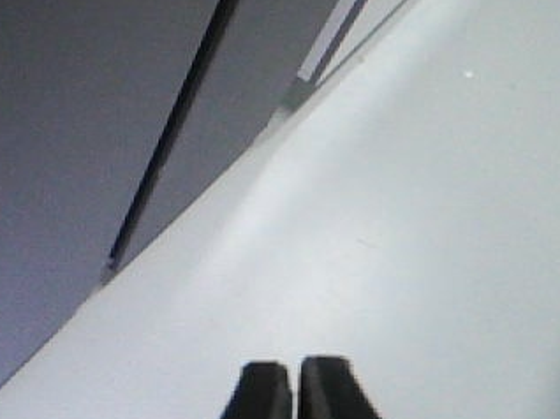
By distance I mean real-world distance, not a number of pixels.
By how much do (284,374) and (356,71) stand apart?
69.55 inches

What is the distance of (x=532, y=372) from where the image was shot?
60.94 inches

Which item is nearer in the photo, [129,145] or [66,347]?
[129,145]

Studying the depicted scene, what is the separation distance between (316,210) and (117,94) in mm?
840

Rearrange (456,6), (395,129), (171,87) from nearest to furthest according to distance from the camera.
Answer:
(171,87) → (395,129) → (456,6)

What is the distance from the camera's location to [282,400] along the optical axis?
0.102 m

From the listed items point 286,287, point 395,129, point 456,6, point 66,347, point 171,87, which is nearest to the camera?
point 171,87

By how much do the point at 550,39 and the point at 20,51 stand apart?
1.838 m

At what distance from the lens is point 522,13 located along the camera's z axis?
218.4 cm

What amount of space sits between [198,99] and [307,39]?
34.4 centimetres

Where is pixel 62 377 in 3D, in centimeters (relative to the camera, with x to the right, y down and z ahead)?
(-30.7, 23.8, 123.8)

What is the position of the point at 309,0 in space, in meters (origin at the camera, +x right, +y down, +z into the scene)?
(0.039, -0.279, 1.166)

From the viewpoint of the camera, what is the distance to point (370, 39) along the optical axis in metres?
1.921

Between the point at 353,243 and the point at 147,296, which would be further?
the point at 353,243

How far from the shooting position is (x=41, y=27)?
1.843 feet

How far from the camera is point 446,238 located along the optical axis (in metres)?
1.658

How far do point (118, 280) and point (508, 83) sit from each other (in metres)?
1.087

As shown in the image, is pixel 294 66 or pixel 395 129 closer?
pixel 294 66

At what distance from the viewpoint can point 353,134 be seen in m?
1.727

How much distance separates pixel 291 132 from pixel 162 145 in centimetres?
60.4

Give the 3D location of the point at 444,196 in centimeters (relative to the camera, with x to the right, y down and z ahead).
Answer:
(32.6, -2.6, 172.0)

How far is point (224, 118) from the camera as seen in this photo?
123.5cm

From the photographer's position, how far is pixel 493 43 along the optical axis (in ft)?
6.789
